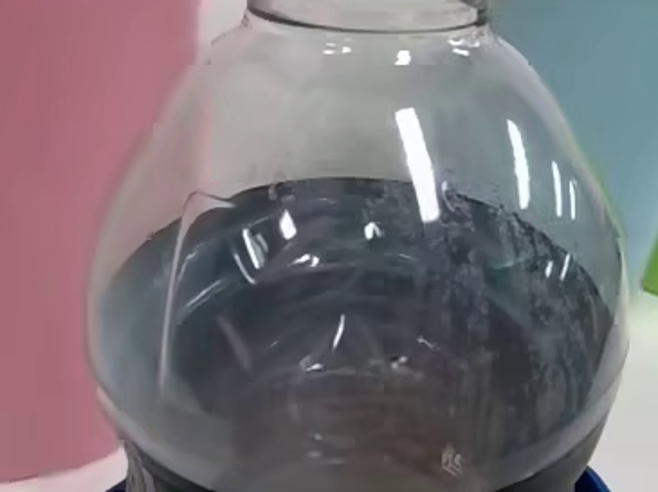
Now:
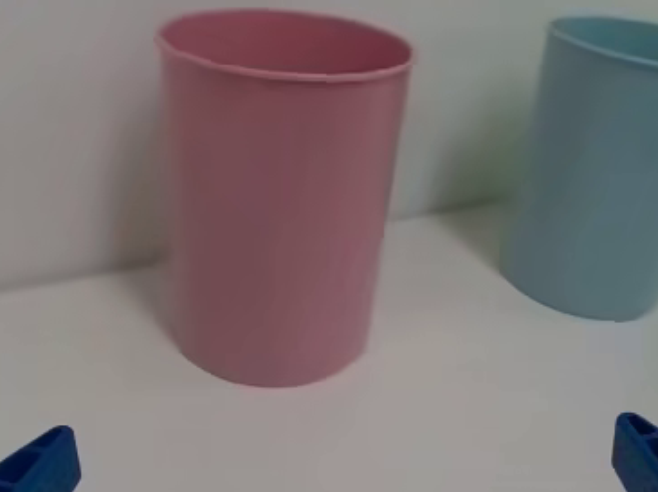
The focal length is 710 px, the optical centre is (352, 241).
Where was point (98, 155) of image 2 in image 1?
out of view
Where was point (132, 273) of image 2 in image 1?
out of view
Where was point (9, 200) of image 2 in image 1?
out of view
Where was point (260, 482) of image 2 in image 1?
out of view
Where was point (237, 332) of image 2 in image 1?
out of view
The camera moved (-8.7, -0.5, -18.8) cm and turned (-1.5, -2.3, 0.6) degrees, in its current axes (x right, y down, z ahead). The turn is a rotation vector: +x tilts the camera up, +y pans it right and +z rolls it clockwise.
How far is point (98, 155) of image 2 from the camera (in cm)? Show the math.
Same point in image 1: out of view, so can't triangulate
Depth ≈ 55.7 cm
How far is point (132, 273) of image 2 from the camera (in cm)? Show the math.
Same point in image 1: out of view, so can't triangulate
Depth ≈ 60.0 cm
